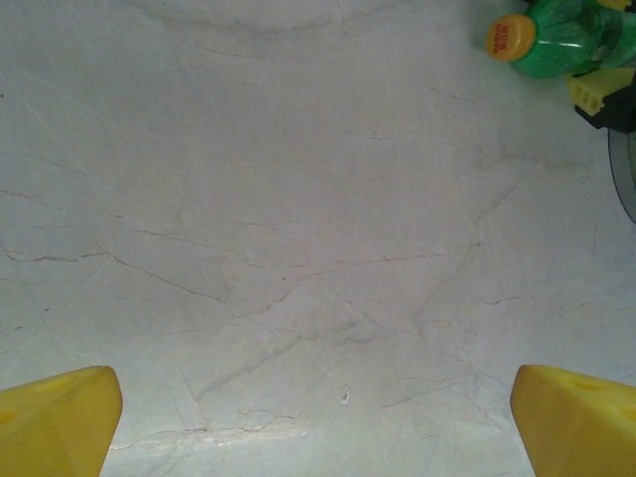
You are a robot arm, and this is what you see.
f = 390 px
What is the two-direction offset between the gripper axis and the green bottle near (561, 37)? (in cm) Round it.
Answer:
The sideways and vertical offset from the gripper's axis to the green bottle near (561, 37) is 18 centimeters right and 8 centimeters up.
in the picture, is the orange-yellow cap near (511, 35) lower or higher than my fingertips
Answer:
In the picture, the orange-yellow cap near (511, 35) appears higher than the fingertips.
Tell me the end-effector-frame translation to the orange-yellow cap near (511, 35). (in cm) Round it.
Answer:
Move the gripper 14 centimeters right, 8 centimeters up and 24 centimeters forward.
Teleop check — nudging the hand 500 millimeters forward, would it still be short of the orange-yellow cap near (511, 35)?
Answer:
No
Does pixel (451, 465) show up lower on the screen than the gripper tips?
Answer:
Yes.
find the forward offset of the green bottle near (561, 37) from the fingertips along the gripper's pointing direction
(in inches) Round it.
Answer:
About 10 inches, forward only.
